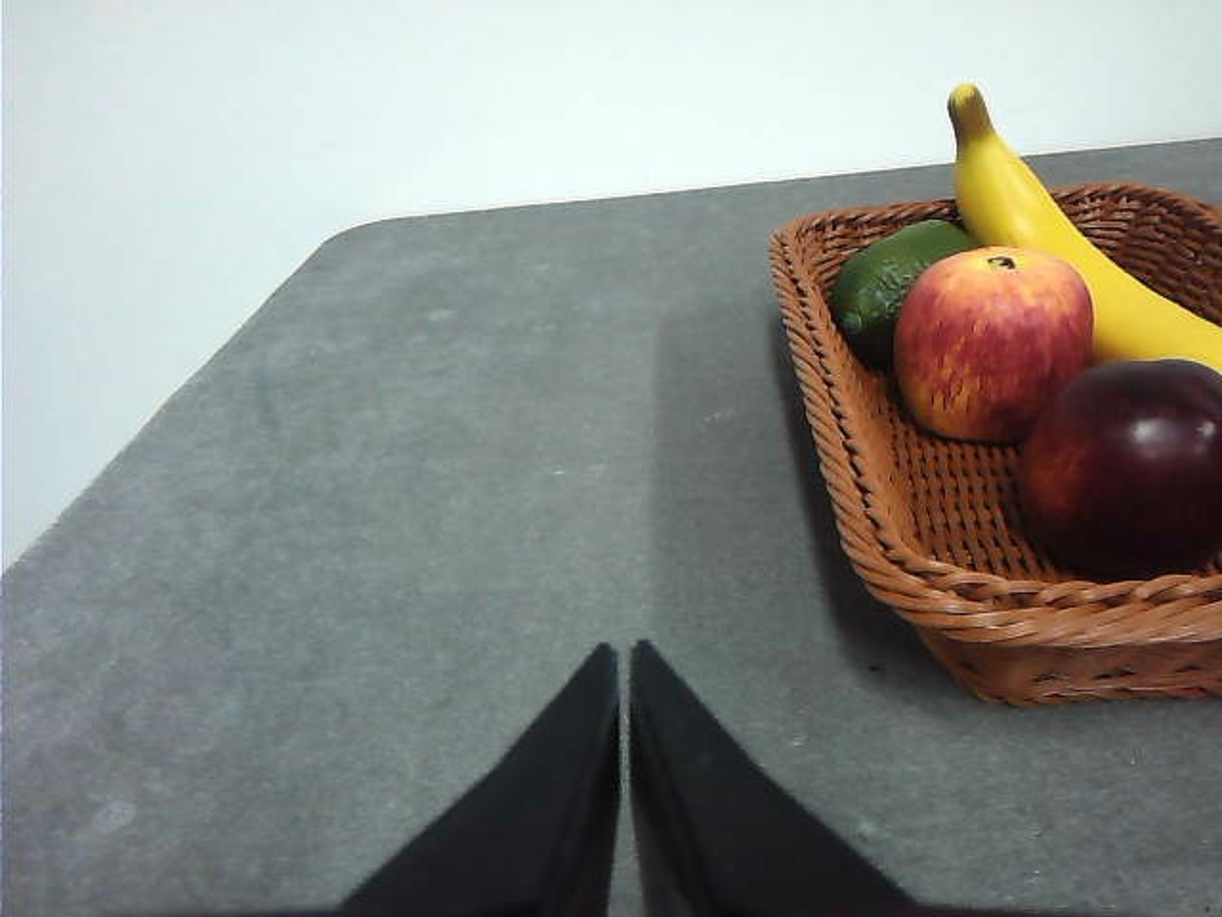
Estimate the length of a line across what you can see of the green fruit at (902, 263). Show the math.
Physical size ≈ 7.1 cm
Edges: (849, 344), (932, 219)
Size in the image = √((932 - 849)² + (344 - 219)²) = 150 px
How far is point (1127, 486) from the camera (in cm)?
24.8
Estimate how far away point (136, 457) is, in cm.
42.9
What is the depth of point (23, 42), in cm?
66.2
